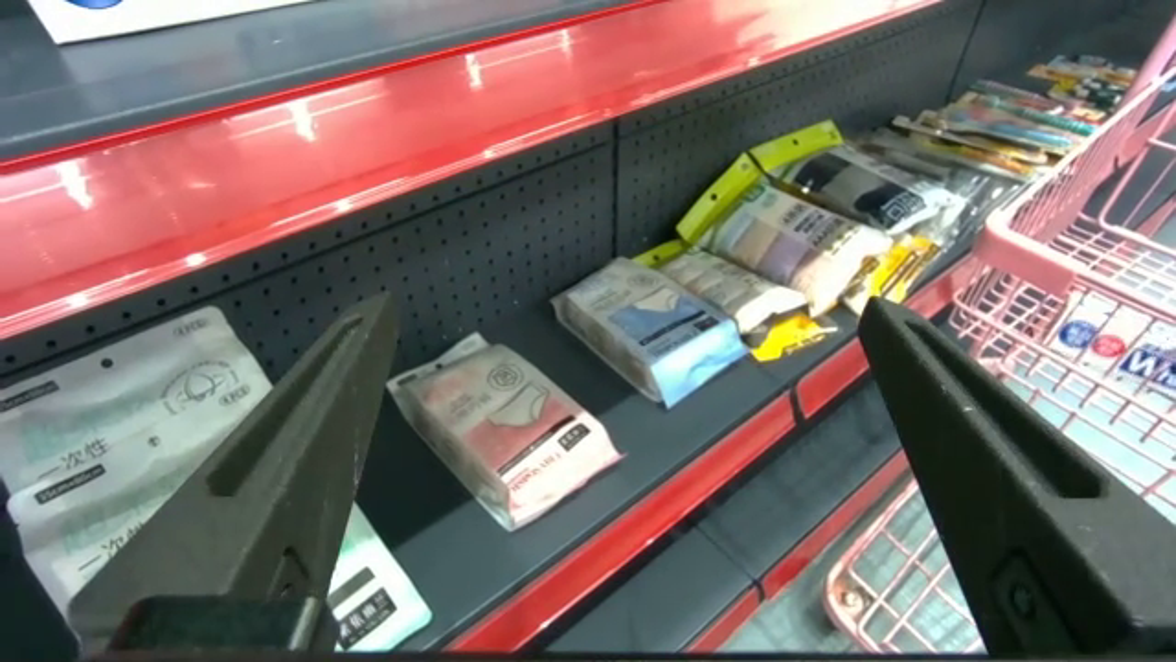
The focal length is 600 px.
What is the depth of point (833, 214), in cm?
69.1
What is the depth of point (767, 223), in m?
0.71
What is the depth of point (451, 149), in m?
0.20
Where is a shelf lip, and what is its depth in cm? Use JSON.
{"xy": [124, 214], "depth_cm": 15.3}
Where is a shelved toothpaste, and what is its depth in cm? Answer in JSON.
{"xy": [658, 333], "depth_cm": 60.1}
